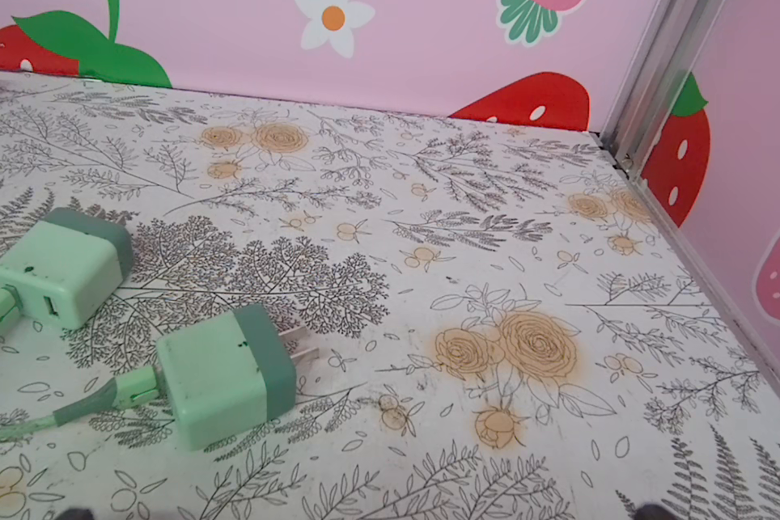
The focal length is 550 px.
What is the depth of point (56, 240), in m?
0.247
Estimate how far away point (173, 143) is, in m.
0.368
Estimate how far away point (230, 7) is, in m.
0.431
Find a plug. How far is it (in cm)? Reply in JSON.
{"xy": [223, 362], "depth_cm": 21.1}
